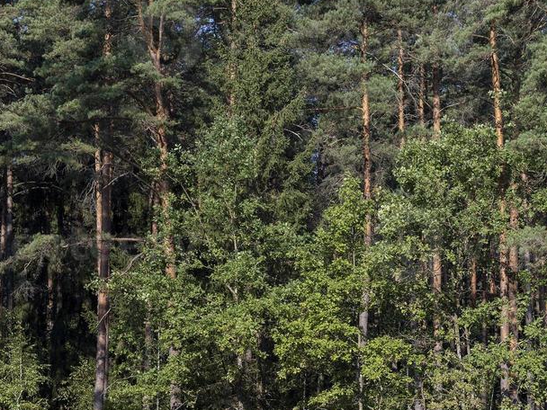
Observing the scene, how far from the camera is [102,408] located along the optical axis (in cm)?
2708

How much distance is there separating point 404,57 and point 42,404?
14885 mm

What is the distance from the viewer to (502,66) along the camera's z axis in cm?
3076

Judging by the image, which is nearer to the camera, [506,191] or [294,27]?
[506,191]

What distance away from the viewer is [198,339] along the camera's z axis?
25.4 meters

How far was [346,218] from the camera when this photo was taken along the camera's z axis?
26094 millimetres

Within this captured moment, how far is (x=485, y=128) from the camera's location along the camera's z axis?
1002 inches

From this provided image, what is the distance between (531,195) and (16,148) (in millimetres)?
13870

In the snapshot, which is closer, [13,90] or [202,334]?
[202,334]

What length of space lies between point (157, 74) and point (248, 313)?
703cm

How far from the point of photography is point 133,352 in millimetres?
28832

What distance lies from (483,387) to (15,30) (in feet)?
59.5

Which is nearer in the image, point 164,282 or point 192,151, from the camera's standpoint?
point 164,282

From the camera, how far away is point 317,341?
24707 mm

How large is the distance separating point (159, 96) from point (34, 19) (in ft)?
13.1

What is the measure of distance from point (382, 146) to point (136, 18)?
26.5 ft

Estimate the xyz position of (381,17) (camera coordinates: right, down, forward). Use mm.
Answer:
(3045, -5321, 30205)

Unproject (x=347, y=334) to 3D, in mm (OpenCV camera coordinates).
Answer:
(1816, 3189, 25435)

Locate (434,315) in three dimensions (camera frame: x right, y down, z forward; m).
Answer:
(4.06, 2.80, 26.39)

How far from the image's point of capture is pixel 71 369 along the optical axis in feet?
106

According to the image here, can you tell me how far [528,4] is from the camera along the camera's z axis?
28009mm
